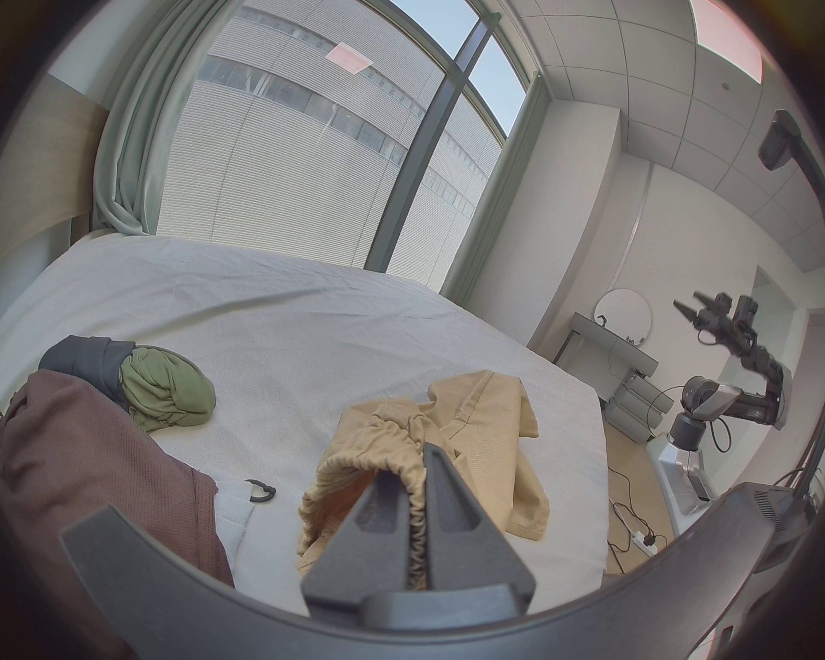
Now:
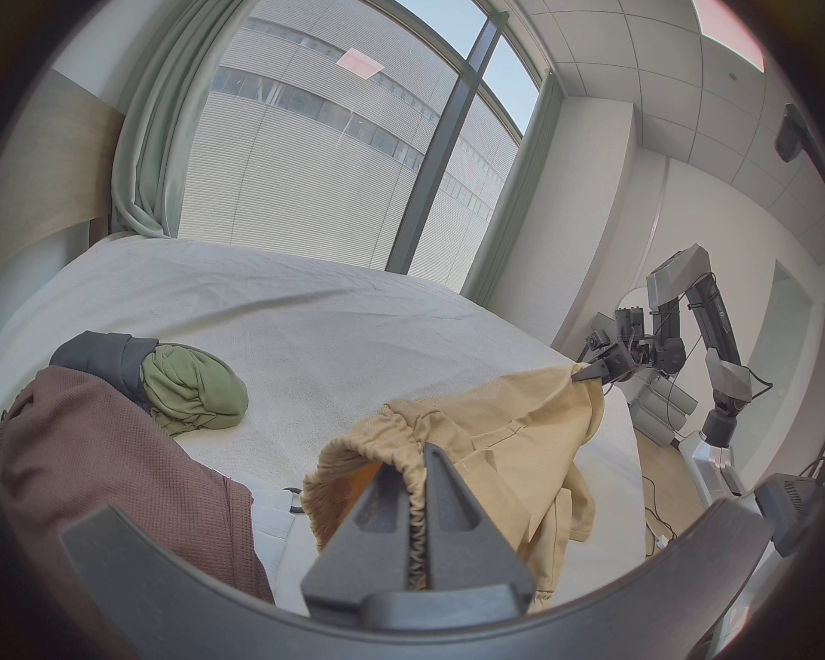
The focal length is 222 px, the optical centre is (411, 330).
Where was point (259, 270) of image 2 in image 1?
[234, 270]
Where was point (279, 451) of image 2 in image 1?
[242, 446]
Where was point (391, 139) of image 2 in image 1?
[378, 135]
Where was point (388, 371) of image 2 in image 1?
[352, 371]
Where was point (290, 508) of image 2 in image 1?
[250, 498]
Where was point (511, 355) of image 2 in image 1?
[482, 355]
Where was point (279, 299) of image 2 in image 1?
[252, 299]
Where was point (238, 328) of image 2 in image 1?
[210, 329]
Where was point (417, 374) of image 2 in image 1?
[380, 375]
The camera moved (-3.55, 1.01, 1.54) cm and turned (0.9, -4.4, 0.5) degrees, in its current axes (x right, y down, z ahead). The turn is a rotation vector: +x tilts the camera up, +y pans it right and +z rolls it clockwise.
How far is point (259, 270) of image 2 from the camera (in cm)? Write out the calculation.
Same point in image 1: (234, 270)
Lens distortion: too large to triangulate
Depth by eye ~ 60.0 cm
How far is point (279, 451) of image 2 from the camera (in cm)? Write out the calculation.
Same point in image 1: (242, 446)
Lens distortion: too large to triangulate
Depth by eye ~ 18.3 cm
